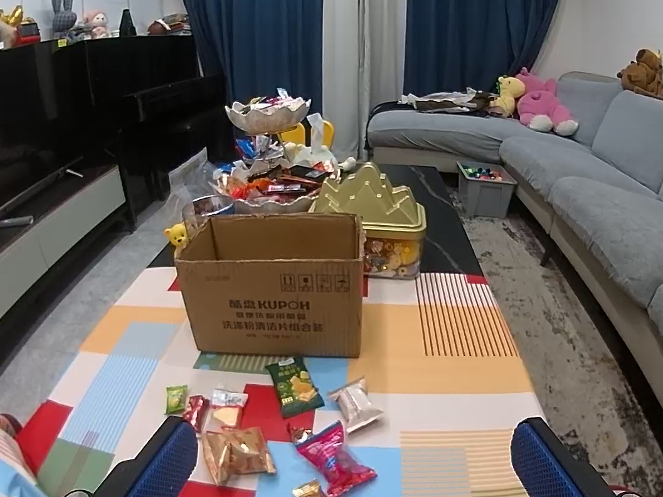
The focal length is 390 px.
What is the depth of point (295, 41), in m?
2.249
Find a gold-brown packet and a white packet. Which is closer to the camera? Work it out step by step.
Gold-brown packet: at (238, 454), depth: about 36.1 cm
White packet: at (359, 404), depth: about 42.9 cm
Compare the depths: 36.1 < 42.9
Closer: gold-brown packet
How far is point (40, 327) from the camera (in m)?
1.188
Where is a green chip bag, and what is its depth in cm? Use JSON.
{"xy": [294, 388], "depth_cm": 46.9}
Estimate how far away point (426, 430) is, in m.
0.430
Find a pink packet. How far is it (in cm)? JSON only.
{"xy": [335, 462], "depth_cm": 36.0}
